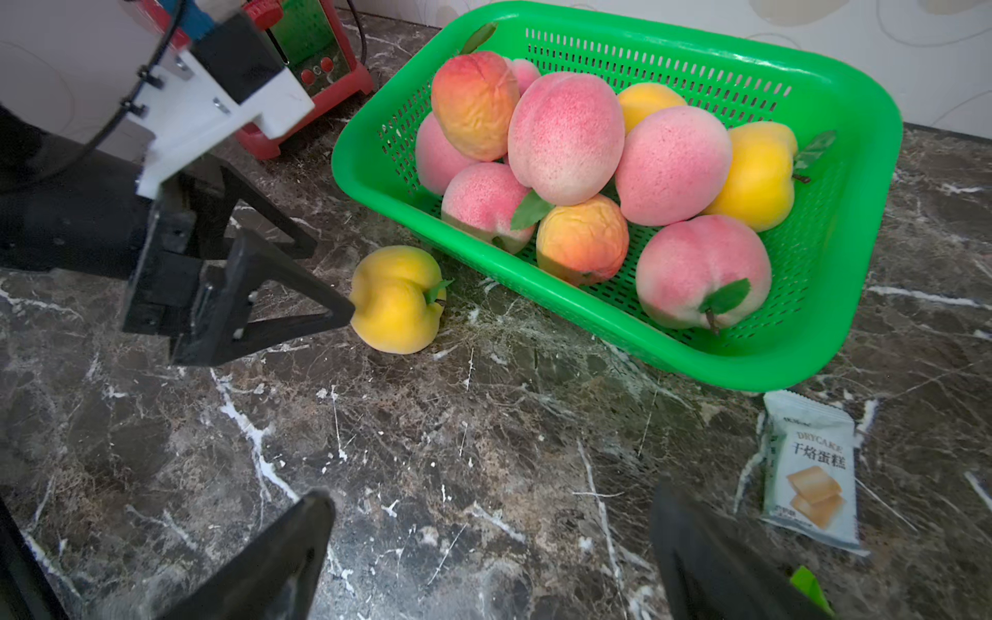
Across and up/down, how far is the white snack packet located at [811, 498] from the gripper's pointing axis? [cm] Go 20 cm to the right and 11 cm down.
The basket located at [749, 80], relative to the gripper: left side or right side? From what I can see, right.
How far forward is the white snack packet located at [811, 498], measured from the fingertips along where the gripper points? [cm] 8 cm in the pointing direction.
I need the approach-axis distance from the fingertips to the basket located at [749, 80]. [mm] Still 270 mm.
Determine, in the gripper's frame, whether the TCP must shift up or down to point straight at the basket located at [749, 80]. In the gripper's own frame, pointing straight at the basket located at [749, 80] requires the gripper to move up.
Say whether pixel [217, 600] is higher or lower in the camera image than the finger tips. In the camera image, pixel [217, 600] appears lower than the finger tips.
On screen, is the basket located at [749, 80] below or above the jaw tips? The basket located at [749, 80] appears above the jaw tips in the shot.
